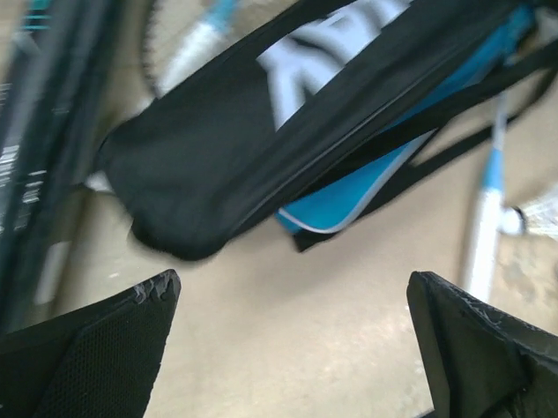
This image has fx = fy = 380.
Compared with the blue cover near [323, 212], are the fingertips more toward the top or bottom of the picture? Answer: bottom
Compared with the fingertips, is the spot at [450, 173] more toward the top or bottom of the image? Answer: top
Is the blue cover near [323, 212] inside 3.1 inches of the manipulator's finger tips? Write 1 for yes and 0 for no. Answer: 0
